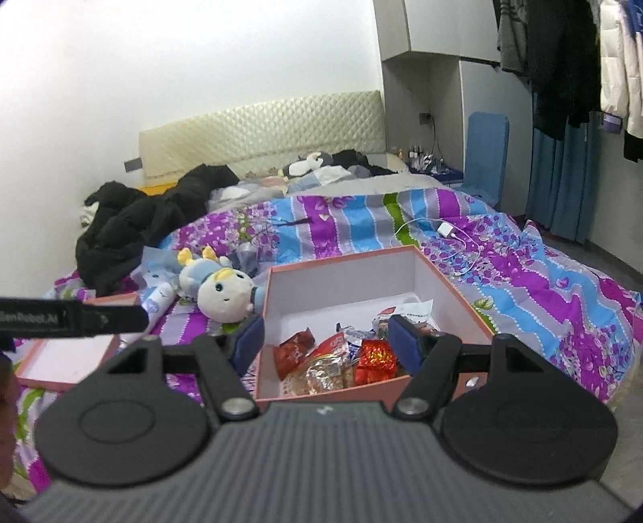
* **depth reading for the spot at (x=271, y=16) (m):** 1.67
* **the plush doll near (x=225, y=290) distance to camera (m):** 0.58
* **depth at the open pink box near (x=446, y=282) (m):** 0.47
